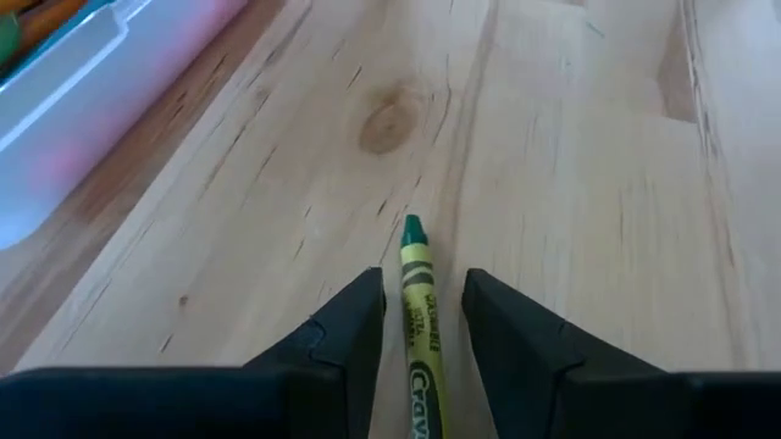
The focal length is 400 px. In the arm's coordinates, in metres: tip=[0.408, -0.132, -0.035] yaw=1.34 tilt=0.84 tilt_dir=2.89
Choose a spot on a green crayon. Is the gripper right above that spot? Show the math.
Green crayon: pixel (416, 264)
Going straight down, the gripper lands at: (430, 291)
Error right in the image ≈ -0.004 m
Error up in the image ≈ 0.007 m
Image right, in the arm's axes = (cos(yaw), sin(yaw)) = (cos(1.34), sin(1.34)) = (0.229, 0.973)
Image up, in the arm's axes = (-sin(yaw), cos(yaw)) = (-0.973, 0.229)
Move = error right × image right + error up × image up = -0.004 × (0.229, 0.973) + 0.007 × (-0.973, 0.229) = (-0.008, -0.002) m
New position = tip + move = (0.408, -0.132) + (-0.008, -0.002) = (0.400, -0.134) m
Distance to move = √((-0.008)² + (-0.002)²) = 0.008 m
Lined up (within 0.02 m)? 0.008 < 0.02, so yes
